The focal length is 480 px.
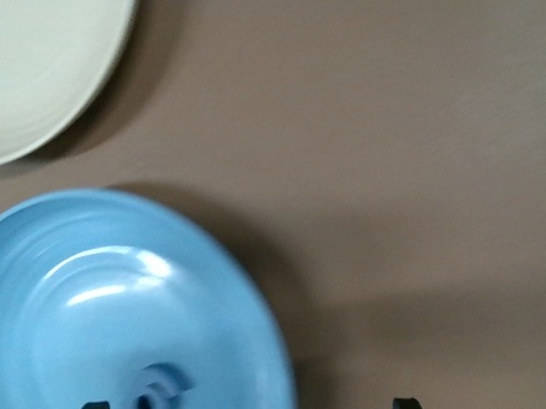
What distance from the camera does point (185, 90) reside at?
9.01 inches

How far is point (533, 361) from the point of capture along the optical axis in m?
0.196

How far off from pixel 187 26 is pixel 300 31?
53mm

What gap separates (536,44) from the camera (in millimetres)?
189

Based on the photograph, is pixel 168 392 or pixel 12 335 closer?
pixel 168 392

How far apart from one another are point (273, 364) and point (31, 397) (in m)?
0.142

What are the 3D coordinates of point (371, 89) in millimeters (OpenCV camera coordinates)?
(42, -49, 207)

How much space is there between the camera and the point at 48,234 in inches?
9.38

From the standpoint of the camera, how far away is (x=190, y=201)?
0.232 meters

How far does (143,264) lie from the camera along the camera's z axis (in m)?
0.232

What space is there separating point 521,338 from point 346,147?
0.111m

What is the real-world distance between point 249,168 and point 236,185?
1.0 cm

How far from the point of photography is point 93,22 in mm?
237

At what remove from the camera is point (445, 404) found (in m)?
0.206

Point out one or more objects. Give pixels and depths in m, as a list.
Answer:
- small blue letter (154, 397): 0.226 m

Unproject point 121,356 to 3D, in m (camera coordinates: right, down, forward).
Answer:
(-0.077, 0.077, 0.239)

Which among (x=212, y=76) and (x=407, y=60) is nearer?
(x=407, y=60)

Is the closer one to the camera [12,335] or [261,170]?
[261,170]
